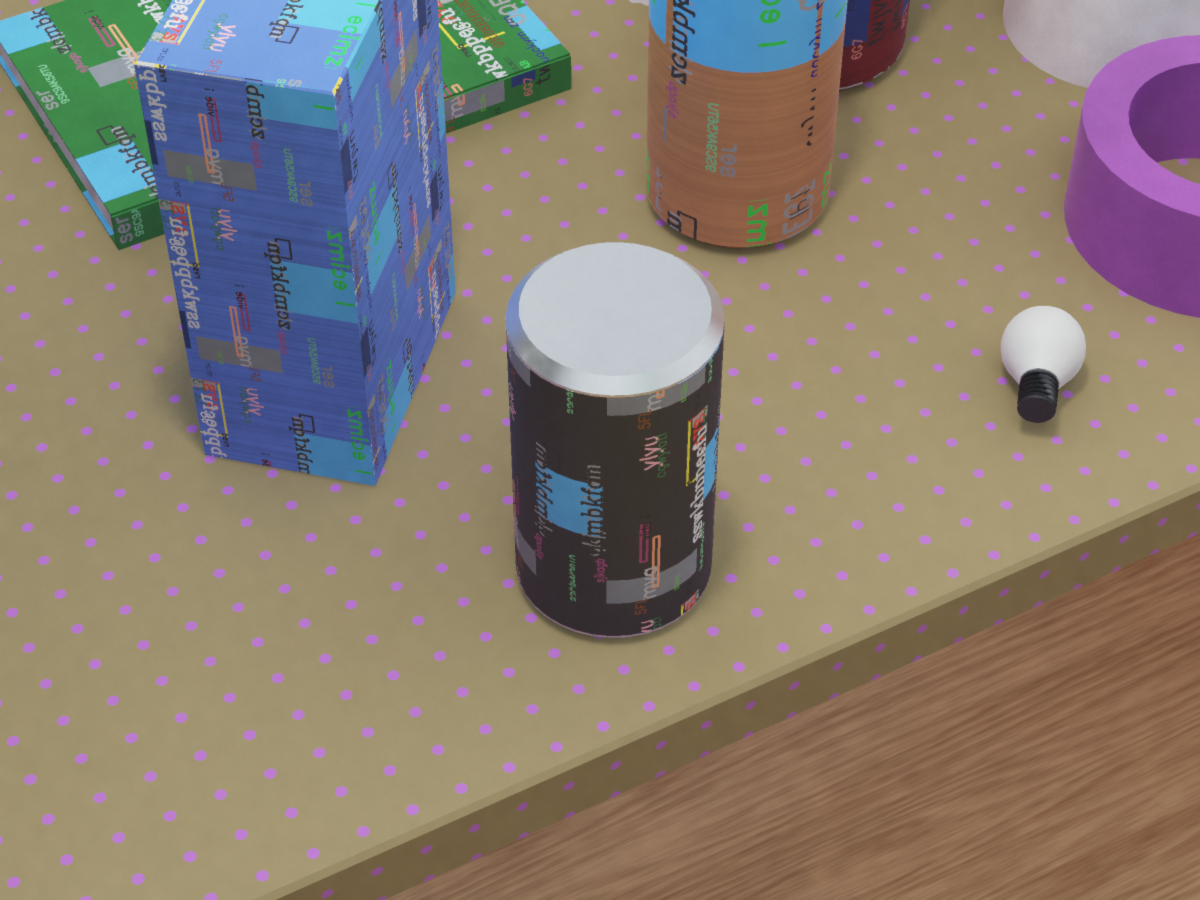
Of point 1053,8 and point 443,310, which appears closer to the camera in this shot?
point 443,310

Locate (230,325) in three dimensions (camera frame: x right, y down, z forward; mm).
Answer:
(-122, -41, 780)

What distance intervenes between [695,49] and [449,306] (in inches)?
5.29

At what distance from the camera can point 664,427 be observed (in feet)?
2.308

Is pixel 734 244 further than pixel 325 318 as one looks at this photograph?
Yes

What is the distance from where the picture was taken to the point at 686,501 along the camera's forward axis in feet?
2.415

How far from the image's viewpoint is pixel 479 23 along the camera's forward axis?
38.32 inches

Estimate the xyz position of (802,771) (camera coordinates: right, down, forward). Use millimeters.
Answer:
(137, 217, 1593)

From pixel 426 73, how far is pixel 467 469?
13.9 cm

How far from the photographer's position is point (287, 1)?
0.725m

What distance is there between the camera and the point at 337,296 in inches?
29.81

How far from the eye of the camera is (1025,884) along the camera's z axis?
1.533m

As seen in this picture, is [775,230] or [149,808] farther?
[775,230]

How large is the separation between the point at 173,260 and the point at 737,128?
217 millimetres

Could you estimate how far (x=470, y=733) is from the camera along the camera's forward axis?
0.751 m

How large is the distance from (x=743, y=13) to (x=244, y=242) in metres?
0.196

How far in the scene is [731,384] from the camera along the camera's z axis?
0.857 meters
